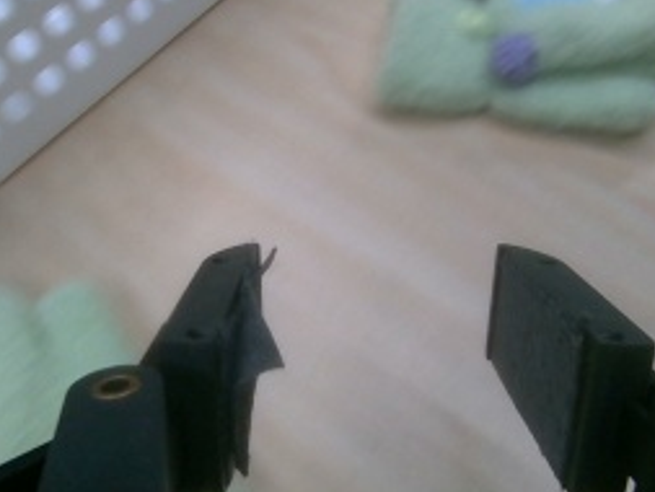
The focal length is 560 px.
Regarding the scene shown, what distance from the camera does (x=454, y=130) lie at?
192 mm

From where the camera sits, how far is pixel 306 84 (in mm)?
214

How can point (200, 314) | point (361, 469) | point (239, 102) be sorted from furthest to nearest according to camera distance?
point (239, 102) > point (361, 469) > point (200, 314)

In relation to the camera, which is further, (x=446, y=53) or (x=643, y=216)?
(x=446, y=53)

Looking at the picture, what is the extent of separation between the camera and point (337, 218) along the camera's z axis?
0.592 ft

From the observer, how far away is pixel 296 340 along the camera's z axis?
0.529 ft

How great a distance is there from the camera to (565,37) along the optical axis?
0.178 meters

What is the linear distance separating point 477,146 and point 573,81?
0.118 feet

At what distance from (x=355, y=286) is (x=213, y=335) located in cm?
9.7

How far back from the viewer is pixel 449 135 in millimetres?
192

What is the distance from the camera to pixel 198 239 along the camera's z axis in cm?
18.4

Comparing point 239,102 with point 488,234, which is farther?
point 239,102

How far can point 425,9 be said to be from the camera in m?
0.202

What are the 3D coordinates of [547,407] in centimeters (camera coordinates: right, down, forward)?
(3.1, 2.3, 7.9)

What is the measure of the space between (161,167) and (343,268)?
8.0 cm

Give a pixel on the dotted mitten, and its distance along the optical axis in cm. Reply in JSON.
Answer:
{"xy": [565, 42], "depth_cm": 17.8}

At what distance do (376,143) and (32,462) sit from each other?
6.01 inches

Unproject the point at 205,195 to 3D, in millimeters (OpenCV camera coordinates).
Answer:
(-42, -17, 193)
